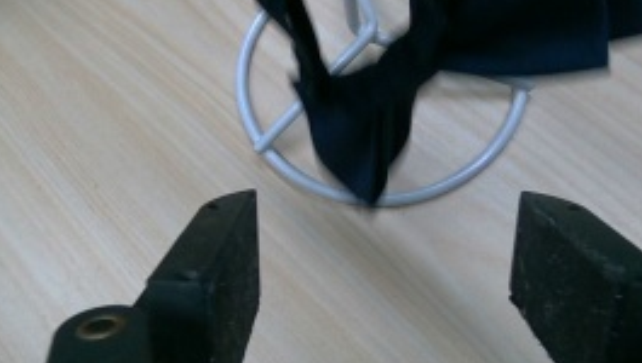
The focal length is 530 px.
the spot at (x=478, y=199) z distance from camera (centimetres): 22.4
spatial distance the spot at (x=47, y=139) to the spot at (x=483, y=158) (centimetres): 20.9
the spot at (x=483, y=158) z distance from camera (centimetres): 22.7
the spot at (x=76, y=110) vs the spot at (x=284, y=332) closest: spot at (x=284, y=332)
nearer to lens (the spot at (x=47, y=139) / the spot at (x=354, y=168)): spot at (x=354, y=168)
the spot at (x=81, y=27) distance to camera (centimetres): 28.8
